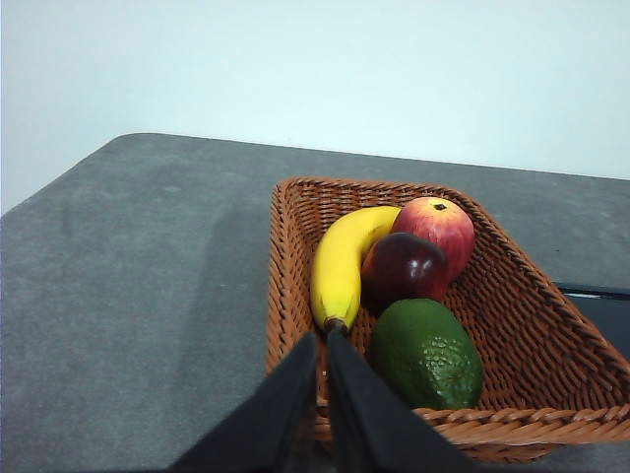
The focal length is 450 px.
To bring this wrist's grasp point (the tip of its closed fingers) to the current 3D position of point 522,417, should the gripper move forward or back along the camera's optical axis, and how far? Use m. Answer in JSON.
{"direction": "forward", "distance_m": 0.078}

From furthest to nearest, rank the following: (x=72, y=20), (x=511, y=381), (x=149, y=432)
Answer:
(x=72, y=20) > (x=511, y=381) > (x=149, y=432)

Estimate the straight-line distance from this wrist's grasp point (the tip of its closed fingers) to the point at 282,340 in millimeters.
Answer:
110

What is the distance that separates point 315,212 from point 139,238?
0.17m

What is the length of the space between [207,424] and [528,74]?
670 mm

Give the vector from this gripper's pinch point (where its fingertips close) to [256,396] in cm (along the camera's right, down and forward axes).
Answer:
(-1.4, 0.1, -3.6)

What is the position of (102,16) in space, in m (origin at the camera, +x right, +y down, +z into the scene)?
(-0.307, -0.309, 0.628)

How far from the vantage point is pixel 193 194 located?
0.53 meters

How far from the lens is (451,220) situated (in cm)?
35.5

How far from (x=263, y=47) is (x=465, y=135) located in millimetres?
345

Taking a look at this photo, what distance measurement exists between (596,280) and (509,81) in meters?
0.37

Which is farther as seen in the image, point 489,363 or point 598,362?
point 489,363

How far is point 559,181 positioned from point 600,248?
231 millimetres

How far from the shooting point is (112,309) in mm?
331

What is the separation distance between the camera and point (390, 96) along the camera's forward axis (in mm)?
696

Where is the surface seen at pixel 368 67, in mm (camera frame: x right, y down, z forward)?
(69, -255, 673)

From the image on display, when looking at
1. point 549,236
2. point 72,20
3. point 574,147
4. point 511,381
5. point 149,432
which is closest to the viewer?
point 149,432

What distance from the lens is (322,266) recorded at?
1.064ft

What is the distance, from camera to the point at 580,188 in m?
0.70

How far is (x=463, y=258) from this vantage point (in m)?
0.36

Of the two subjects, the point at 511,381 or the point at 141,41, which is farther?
the point at 141,41

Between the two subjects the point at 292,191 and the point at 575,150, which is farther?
the point at 575,150

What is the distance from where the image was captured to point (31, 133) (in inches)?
27.53

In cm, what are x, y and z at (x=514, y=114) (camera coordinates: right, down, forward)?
(30.4, -19.4, 71.3)

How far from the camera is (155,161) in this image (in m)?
0.61

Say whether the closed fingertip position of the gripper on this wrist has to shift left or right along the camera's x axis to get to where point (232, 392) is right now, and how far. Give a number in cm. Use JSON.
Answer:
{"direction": "left", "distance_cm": 5.6}

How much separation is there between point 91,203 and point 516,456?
1.482 feet
